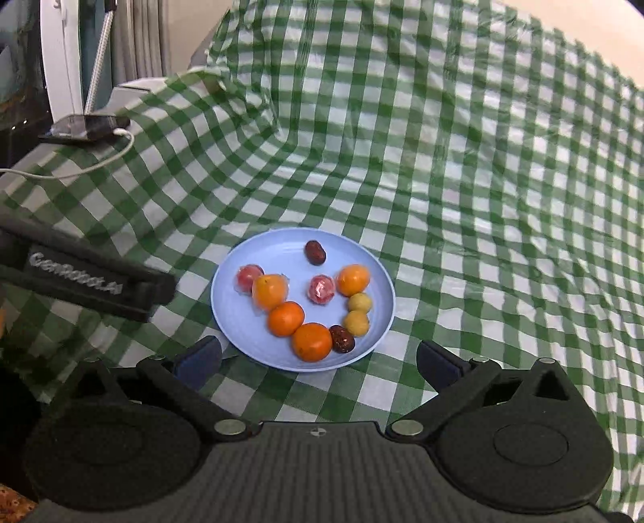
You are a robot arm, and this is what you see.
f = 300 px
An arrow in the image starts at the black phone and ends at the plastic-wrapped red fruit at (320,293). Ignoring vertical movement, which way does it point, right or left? Right.
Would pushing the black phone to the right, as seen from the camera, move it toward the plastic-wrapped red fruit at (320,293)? Yes.
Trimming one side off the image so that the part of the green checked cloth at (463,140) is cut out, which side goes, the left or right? Right.
